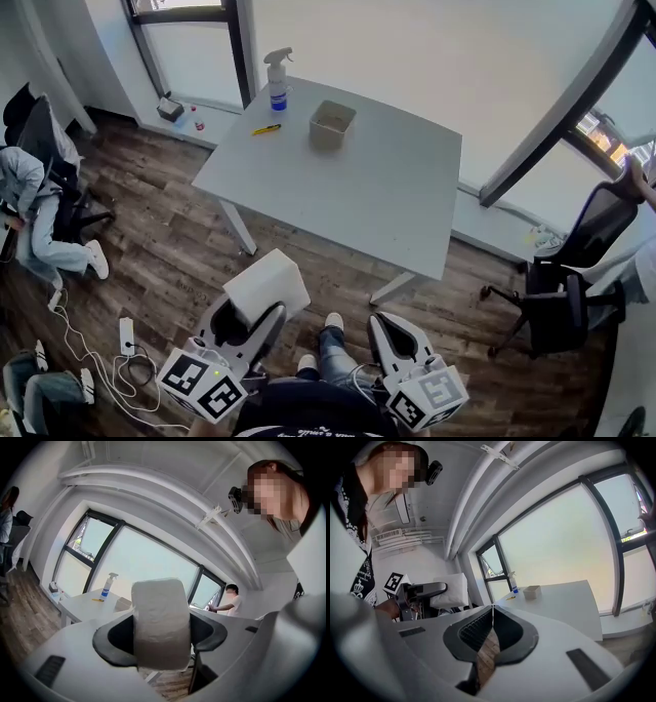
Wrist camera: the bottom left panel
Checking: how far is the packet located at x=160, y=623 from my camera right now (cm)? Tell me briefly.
Close to 7.1 cm.
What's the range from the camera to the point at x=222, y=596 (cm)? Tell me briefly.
It's about 148.8 cm away.
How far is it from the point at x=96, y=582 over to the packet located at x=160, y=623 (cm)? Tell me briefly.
147.1 cm
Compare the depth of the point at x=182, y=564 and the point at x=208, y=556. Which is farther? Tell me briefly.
The point at x=182, y=564, it's more distant.
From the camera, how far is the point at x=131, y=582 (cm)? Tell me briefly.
Depth: 118.8 cm.
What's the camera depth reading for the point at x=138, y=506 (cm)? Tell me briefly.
91.3 cm or so.
